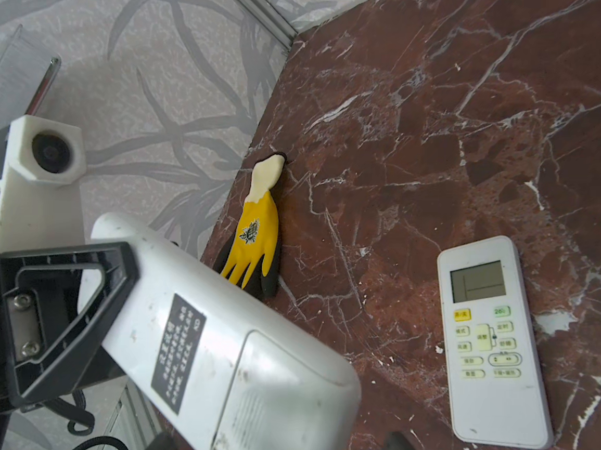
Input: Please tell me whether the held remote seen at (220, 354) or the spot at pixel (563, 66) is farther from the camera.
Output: The spot at pixel (563, 66)
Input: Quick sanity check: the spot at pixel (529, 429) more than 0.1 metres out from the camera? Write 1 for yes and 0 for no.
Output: 1
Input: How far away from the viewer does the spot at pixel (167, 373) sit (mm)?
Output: Approx. 120 millimetres
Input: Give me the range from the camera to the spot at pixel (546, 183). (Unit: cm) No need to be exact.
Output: Approx. 28 centimetres
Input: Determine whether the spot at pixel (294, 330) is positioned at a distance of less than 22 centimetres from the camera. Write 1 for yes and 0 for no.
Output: 1
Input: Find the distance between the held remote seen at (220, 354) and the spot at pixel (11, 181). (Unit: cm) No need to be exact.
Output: Approx. 16 centimetres
